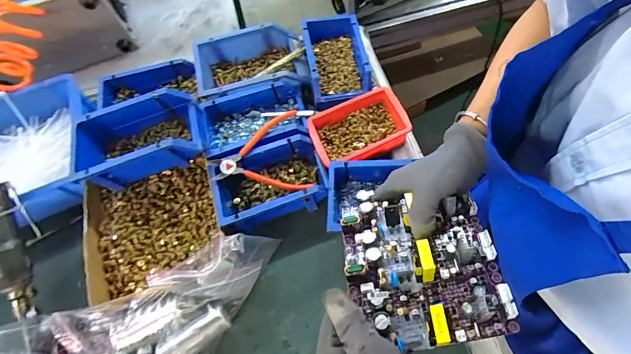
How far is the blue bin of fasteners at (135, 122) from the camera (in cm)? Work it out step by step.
Edge pixels: (74, 160), (199, 119)
Physical size: about 19.0 cm
Apparent size = sqrt((199 - 74)^2 + (160 - 119)^2) = 132 px
Focal length: about 370 px
Distance from the camera = focal length * physical size / apparent size = 370 * 19.0 / 132 = 53.3 cm
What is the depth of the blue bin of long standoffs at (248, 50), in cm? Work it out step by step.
Edge pixels: (195, 74), (304, 58)
Physical size: about 19.5 cm
Apparent size = sqrt((304 - 195)^2 + (74 - 58)^2) = 110 px
Distance from the camera = focal length * physical size / apparent size = 370 * 19.5 / 110 = 65.6 cm
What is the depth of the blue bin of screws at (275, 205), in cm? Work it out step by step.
Edge pixels: (214, 203), (323, 168)
Physical size: about 17.2 cm
Apparent size = sqrt((323 - 214)^2 + (203 - 168)^2) = 114 px
Distance from the camera = focal length * physical size / apparent size = 370 * 17.2 / 114 = 55.8 cm
